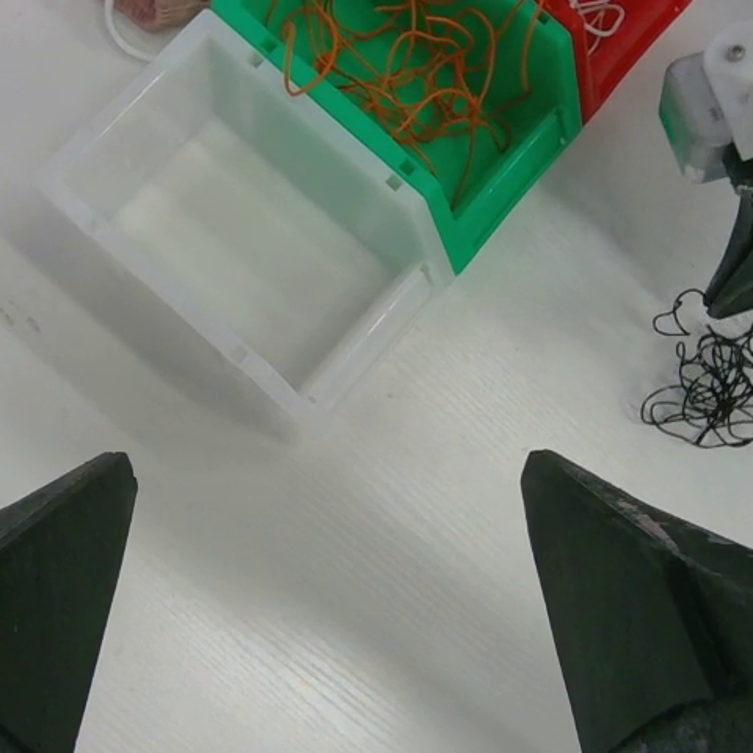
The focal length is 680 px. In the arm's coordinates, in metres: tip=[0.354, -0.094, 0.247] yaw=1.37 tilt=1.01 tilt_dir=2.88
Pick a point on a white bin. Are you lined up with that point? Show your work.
White bin: pixel (215, 181)
Spot straight below the gripper: (296, 464)
Offset right in the picture ≈ -0.046 m
Offset up in the picture ≈ 0.164 m
Picture right, in the arm's axes = (cos(yaw), sin(yaw)) = (cos(1.37), sin(1.37)) = (0.199, 0.980)
Picture up, in the arm's axes = (-sin(yaw), cos(yaw)) = (-0.980, 0.199)
Move = offset right · picture right + offset up · picture up = -0.046 · (0.199, 0.980) + 0.164 · (-0.980, 0.199) = (-0.170, -0.012) m
New position = tip + move = (0.354, -0.094) + (-0.170, -0.012) = (0.184, -0.106) m
Distance to move = √((-0.170)² + (-0.012)²) = 0.170 m
Lined up (within 0.02 m)? 0.170 ≥ 0.02, so no
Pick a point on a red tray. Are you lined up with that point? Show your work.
Red tray: pixel (604, 66)
Spot straight below the gripper: (296, 464)
Offset right in the picture ≈ 0.176 m
Offset up in the picture ≈ 0.223 m
Picture right, in the arm's axes = (cos(yaw), sin(yaw)) = (cos(1.37), sin(1.37)) = (0.199, 0.980)
Picture up, in the arm's axes = (-sin(yaw), cos(yaw)) = (-0.980, 0.199)
Move = offset right · picture right + offset up · picture up = 0.176 · (0.199, 0.980) + 0.223 · (-0.980, 0.199) = (-0.184, 0.217) m
New position = tip + move = (0.354, -0.094) + (-0.184, 0.217) = (0.170, 0.123) m
Distance to move = √((-0.184)² + 0.217²) = 0.285 m
Lined up (within 0.02 m)? 0.285 ≥ 0.02, so no
